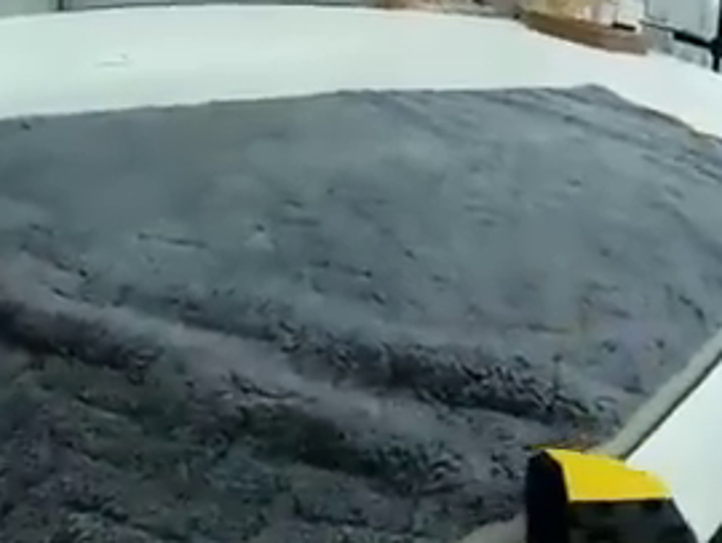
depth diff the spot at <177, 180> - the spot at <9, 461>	14.6 cm
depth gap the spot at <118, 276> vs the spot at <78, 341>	3.3 cm
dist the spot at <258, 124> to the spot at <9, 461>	26.9 cm
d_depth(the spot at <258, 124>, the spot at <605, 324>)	14.2 cm
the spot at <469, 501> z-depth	12.4 cm
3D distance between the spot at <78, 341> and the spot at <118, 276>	3.8 cm
